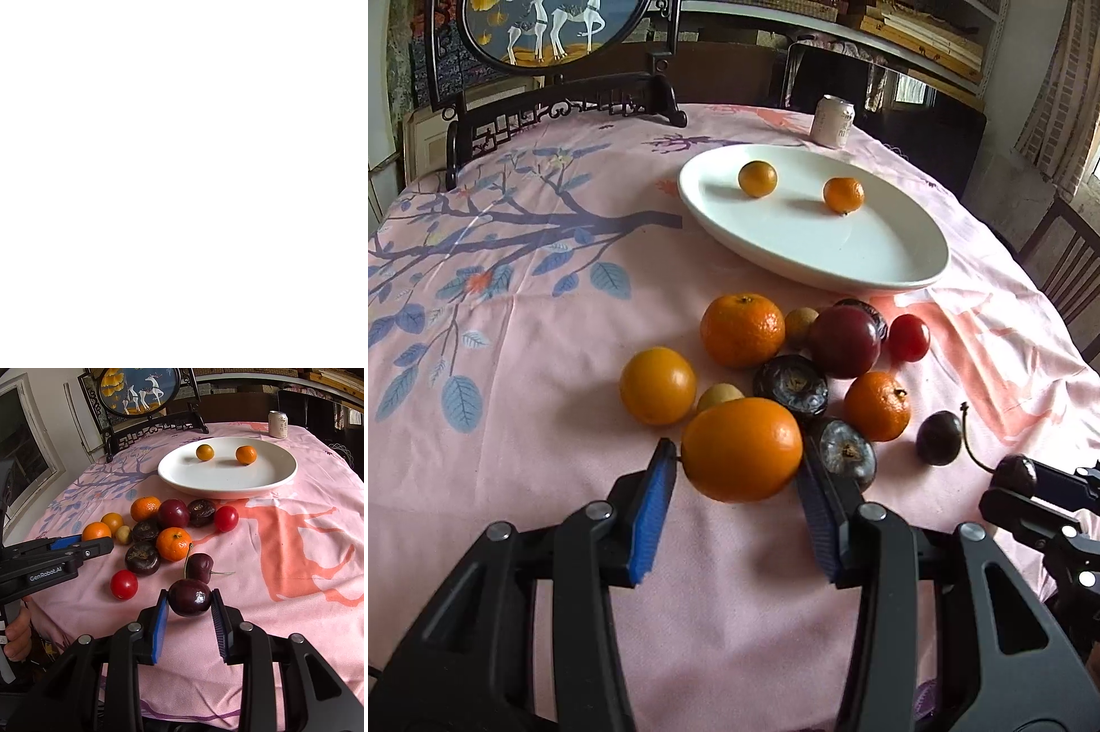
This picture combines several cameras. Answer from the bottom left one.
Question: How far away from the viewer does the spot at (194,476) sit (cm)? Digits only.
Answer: 29.3

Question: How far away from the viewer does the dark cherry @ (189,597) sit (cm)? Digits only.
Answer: 10.6

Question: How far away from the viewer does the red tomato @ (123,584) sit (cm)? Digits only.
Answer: 16.1

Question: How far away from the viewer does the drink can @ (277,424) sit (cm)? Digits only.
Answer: 35.9

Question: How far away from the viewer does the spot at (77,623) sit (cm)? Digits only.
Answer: 15.2

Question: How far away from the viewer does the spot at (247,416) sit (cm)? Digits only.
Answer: 86.8

